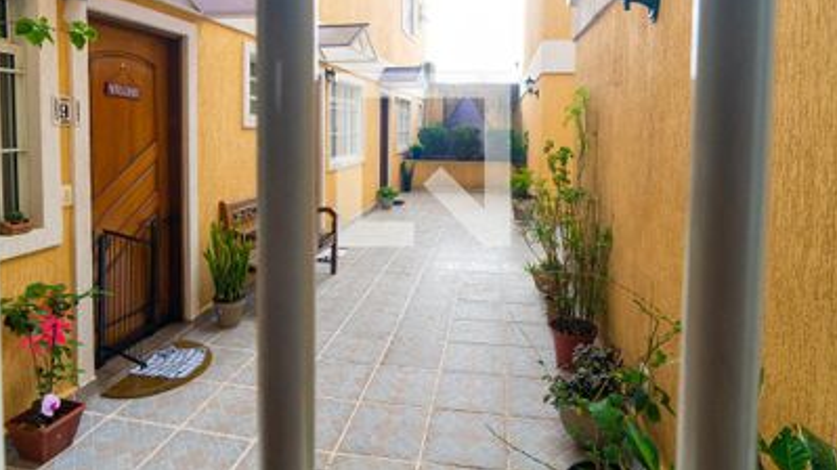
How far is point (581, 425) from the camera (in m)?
2.56
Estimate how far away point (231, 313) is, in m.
4.14
